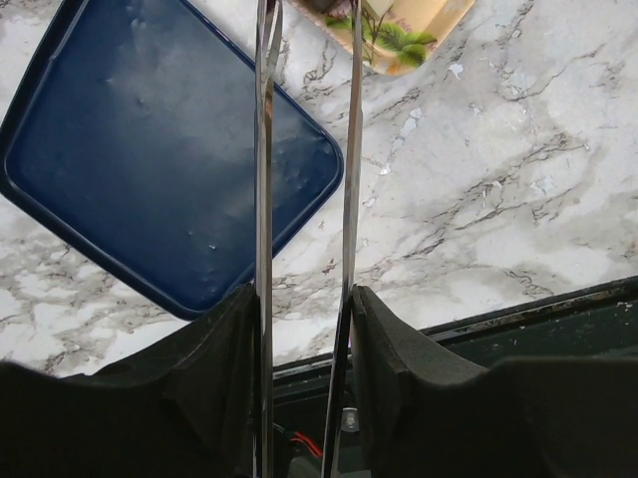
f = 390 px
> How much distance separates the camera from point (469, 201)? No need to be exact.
26 cm
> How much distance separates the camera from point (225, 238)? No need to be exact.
28 cm
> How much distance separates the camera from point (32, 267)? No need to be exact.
31 cm
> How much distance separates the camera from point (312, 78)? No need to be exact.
23 cm
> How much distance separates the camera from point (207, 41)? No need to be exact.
23 cm
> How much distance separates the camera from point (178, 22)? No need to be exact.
23 cm
